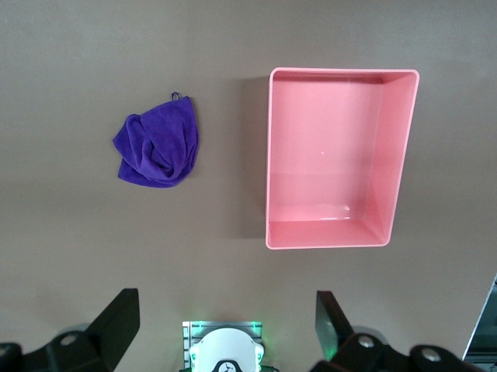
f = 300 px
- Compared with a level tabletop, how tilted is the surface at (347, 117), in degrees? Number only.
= 1
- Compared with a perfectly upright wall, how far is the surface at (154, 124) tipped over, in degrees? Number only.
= 72
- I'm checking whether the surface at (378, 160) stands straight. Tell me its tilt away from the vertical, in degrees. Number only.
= 7
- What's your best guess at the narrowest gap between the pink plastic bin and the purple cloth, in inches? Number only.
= 5.1
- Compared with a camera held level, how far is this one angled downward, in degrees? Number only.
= 70
